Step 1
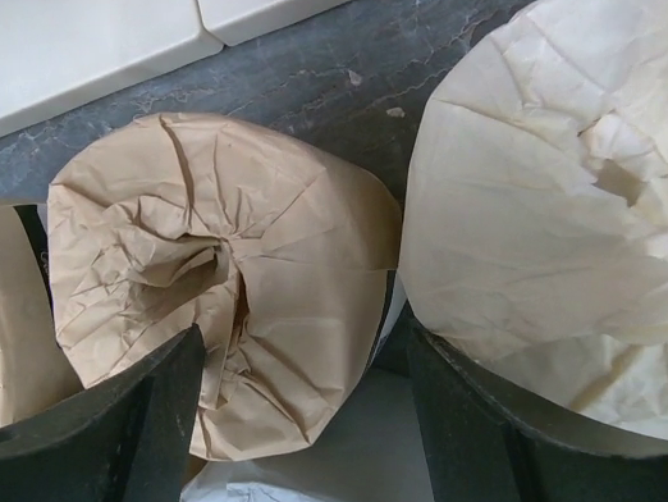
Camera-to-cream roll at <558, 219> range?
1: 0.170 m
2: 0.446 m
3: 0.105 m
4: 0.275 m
3: 0.105 m
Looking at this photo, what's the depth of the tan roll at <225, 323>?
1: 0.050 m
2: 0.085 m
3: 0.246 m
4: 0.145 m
4: 0.145 m
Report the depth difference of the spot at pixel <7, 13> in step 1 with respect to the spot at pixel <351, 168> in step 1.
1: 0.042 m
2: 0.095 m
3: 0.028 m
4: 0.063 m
2: 0.095 m
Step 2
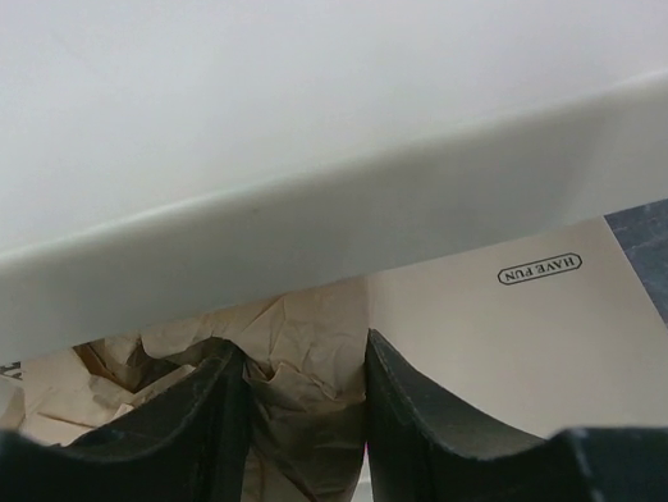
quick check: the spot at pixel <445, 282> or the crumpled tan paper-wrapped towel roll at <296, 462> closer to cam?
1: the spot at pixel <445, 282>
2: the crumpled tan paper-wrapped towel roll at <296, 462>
2: the crumpled tan paper-wrapped towel roll at <296, 462>
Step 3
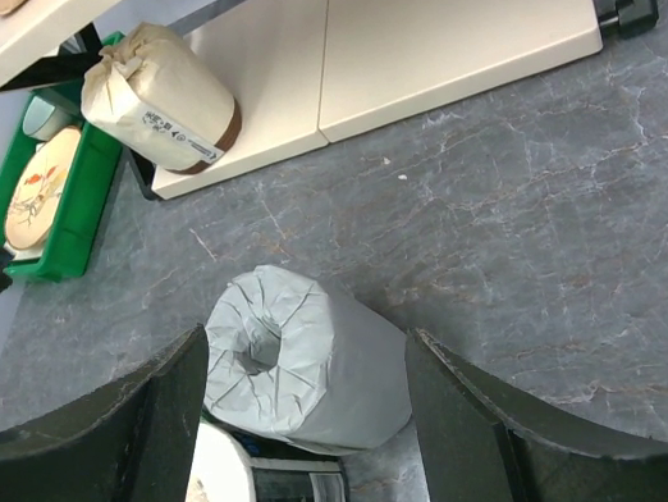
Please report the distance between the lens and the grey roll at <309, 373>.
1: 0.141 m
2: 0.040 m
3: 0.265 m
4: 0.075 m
3: 0.265 m
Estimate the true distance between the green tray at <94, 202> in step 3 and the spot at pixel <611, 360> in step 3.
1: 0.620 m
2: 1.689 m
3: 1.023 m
1: 0.620 m
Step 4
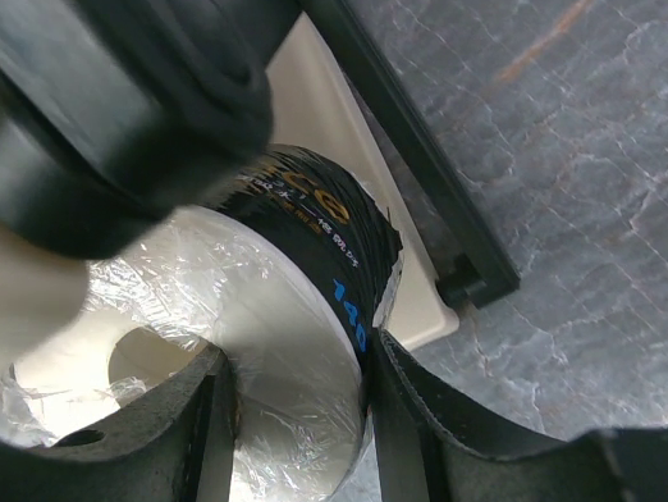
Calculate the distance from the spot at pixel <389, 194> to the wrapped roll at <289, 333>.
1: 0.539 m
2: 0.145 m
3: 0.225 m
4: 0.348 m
2: 0.145 m
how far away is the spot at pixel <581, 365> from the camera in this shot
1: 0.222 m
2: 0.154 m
1: 0.222 m
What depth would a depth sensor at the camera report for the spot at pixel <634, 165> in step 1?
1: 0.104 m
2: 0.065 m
1: 0.104 m
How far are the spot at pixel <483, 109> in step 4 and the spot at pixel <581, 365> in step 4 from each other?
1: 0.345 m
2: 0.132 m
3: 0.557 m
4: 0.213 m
2: 0.132 m
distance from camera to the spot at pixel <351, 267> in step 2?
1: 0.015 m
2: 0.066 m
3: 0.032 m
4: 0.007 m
2: 0.066 m
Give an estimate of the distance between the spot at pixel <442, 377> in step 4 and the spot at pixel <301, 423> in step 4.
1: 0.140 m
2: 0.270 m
1: 0.140 m
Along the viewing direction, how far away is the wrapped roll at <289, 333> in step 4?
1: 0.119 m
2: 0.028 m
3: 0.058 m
1: 0.119 m
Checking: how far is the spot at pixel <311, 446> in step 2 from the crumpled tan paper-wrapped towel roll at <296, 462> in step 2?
0.006 m
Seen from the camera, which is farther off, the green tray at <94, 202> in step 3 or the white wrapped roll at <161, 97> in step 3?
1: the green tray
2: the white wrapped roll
1: the green tray
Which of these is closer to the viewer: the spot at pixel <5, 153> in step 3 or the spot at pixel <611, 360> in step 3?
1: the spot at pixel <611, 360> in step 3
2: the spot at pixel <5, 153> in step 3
1: the spot at pixel <611, 360> in step 3
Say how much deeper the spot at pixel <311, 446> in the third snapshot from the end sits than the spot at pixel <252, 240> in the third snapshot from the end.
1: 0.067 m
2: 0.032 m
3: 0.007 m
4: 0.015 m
1: 0.067 m
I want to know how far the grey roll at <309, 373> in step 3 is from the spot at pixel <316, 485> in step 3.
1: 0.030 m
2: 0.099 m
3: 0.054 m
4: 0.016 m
2: 0.099 m
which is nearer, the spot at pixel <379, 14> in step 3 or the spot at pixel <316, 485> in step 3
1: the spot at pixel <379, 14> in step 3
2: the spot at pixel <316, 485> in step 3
2: the spot at pixel <316, 485> in step 3
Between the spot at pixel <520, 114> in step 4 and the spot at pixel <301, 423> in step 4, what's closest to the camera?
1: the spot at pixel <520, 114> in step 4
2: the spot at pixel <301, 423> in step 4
2: the spot at pixel <301, 423> in step 4
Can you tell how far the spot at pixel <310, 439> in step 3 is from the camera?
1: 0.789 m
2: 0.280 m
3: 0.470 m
2: 0.280 m
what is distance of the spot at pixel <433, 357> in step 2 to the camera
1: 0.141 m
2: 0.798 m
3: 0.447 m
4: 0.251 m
4: 0.251 m
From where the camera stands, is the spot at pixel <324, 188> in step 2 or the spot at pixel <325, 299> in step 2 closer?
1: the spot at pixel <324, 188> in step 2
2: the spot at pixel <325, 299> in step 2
1: the spot at pixel <324, 188> in step 2
